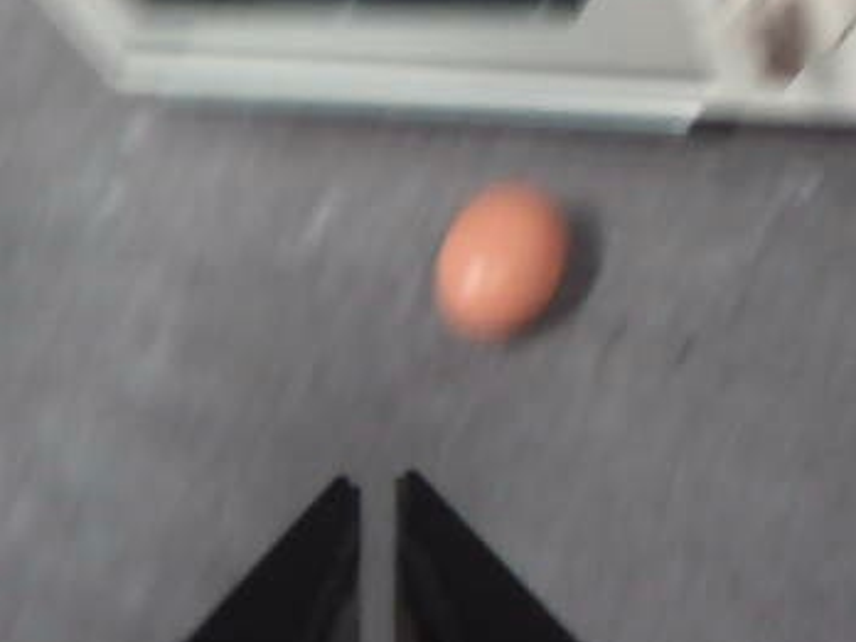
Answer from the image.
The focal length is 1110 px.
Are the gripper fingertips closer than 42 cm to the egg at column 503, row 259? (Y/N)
Y
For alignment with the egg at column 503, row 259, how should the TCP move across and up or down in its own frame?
right: 4.4 cm, then down: 7.0 cm
